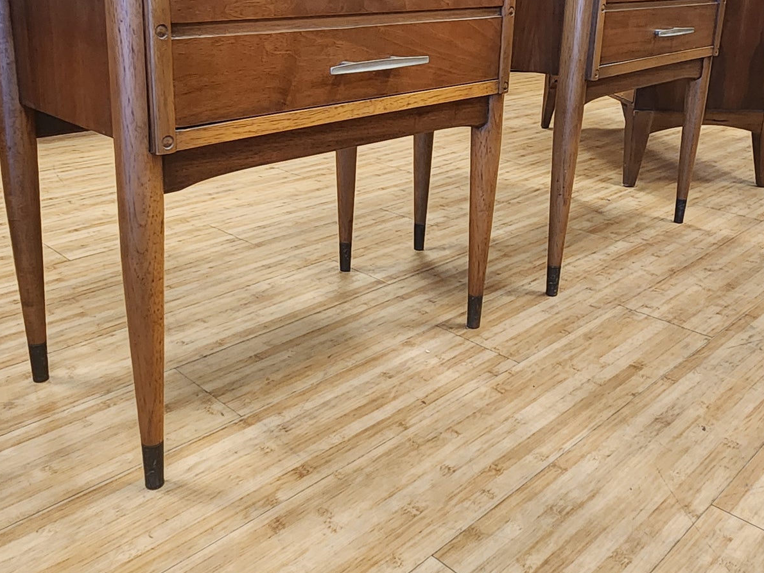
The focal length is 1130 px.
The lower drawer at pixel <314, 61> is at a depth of 1.22m.
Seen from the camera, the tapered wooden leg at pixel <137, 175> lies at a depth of 1.11m.
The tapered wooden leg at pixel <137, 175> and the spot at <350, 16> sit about 0.30m from each other.
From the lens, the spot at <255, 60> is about 1.16m away.
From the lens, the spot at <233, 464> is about 1.26m away.
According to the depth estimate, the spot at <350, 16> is 1.25m from the camera.
